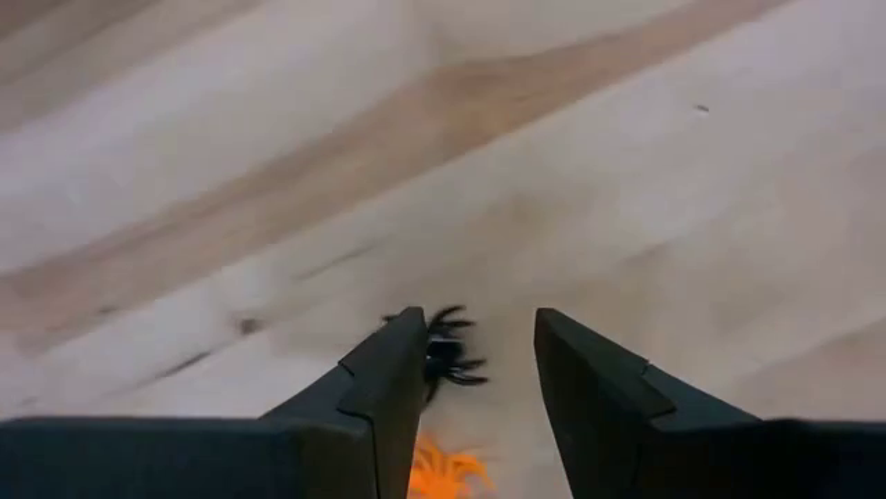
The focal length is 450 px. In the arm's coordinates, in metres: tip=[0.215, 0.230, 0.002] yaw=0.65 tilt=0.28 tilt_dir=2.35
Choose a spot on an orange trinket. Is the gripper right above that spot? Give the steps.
Orange trinket: pixel (443, 469)
Going straight down, the gripper lands at: (485, 321)
Error right in the picture: about -0.011 m
Error up in the picture: about -0.043 m
Picture right, in the arm's axes = (cos(yaw), sin(yaw)) = (cos(0.65), sin(0.65)) = (0.796, 0.605)
Picture up, in the arm's axes = (-sin(yaw), cos(yaw)) = (-0.605, 0.796)
Move = error right * picture right + error up * picture up = -0.011 * (0.796, 0.605) + (-0.043) * (-0.605, 0.796) = (0.017, -0.041) m
New position = tip + move = (0.215, 0.230) + (0.017, -0.041) = (0.232, 0.189) m
Length of the move = sqrt(0.017^2 + (-0.041)^2) = 0.044 m
Lined up (within 0.02 m)? 0.044 >= 0.02, so no
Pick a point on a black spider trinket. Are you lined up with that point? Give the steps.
Black spider trinket: pixel (440, 348)
Going straight down, the gripper lands at: (485, 321)
Error right in the picture: about -0.012 m
Error up in the picture: about -0.007 m
Picture right, in the arm's axes = (cos(yaw), sin(yaw)) = (cos(0.65), sin(0.65)) = (0.796, 0.605)
Picture up, in the arm's axes = (-sin(yaw), cos(yaw)) = (-0.605, 0.796)
Move = error right * picture right + error up * picture up = -0.012 * (0.796, 0.605) + (-0.007) * (-0.605, 0.796) = (-0.005, -0.013) m
New position = tip + move = (0.215, 0.230) + (-0.005, -0.013) = (0.210, 0.217) m
Length of the move = sqrt((-0.005)^2 + (-0.013)^2) = 0.014 m
Lined up (within 0.02 m)? 0.014 < 0.02, so yes
